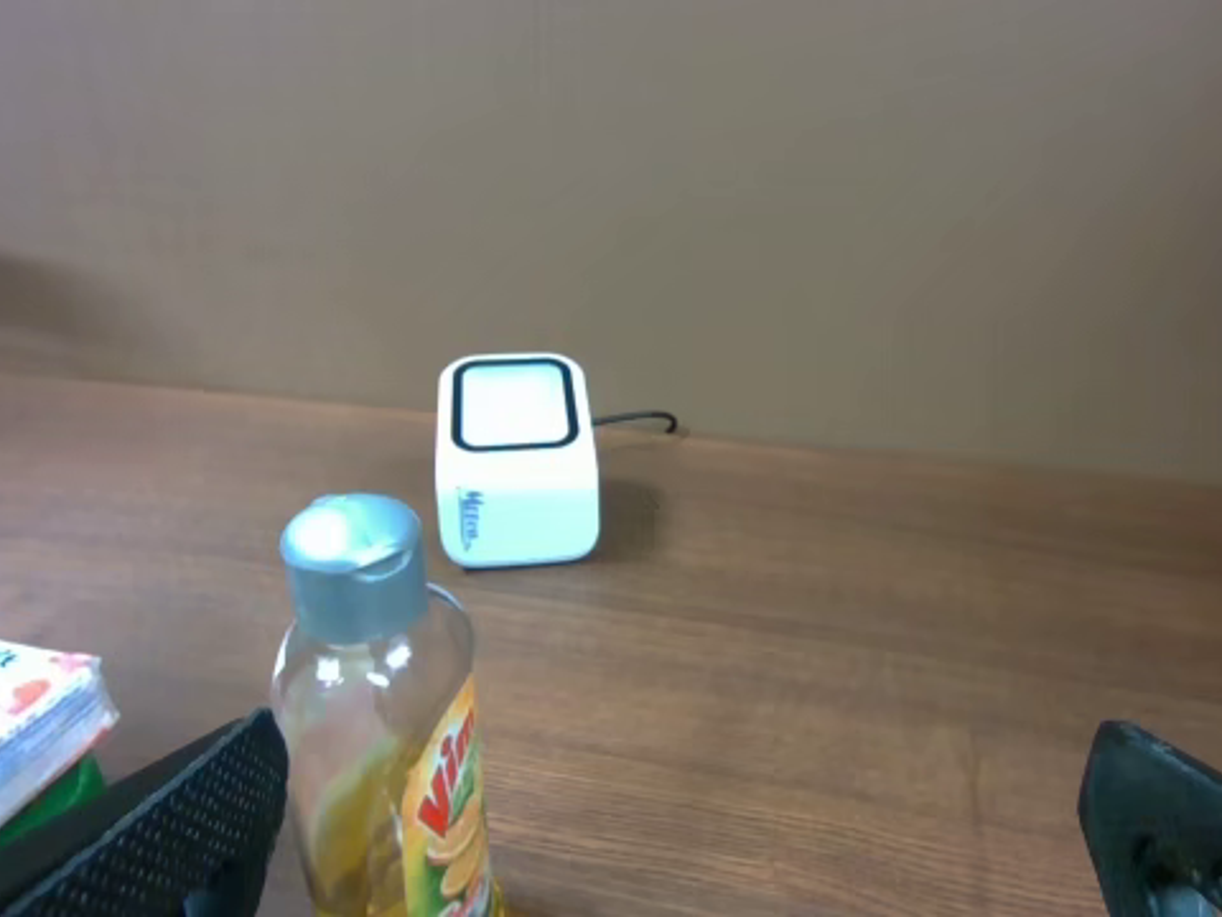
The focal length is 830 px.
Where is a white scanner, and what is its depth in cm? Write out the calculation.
Location: (520, 500)
Edges: (436, 461), (596, 461)
Size in pixels = 596 - 436 = 160 px
Real size: about 8.8 cm
Distance = focal length * real size / size in pixels = 830 * 8.8 / 160 = 45.7 cm
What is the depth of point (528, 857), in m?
0.30
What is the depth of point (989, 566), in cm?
48.8
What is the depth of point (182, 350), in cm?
69.3
